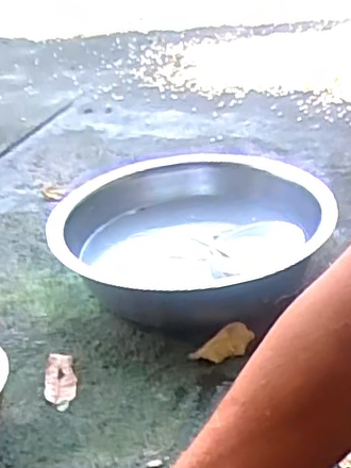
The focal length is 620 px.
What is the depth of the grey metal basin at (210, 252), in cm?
79.8
